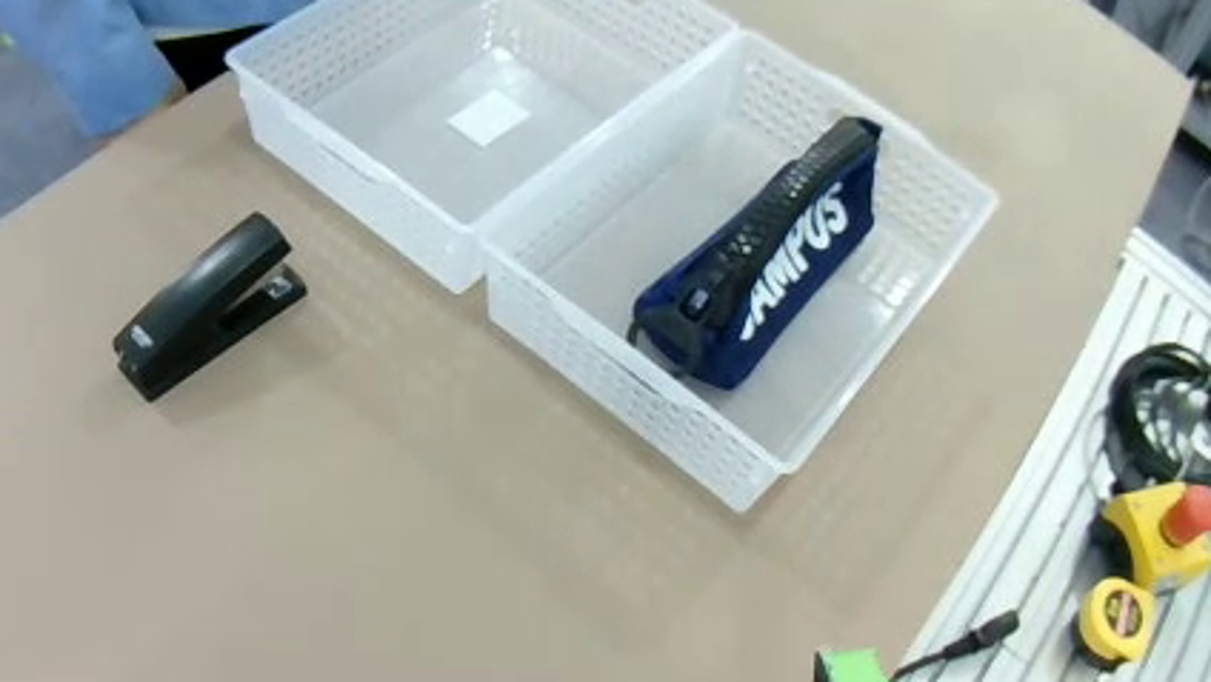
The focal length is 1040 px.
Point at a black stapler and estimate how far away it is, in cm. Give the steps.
Location: (238, 281)
Edges: (120, 364), (289, 248)
Size in pixels = √((289 - 120)² + (364 - 248)²) = 205 px
True size ≈ 11.6 cm
Distance from the camera = focal length · true size / size in pixels = 1040 · 11.6 / 205 = 58.8 cm
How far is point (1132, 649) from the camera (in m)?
0.632
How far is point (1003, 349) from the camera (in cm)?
64.2
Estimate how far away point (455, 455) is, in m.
0.573
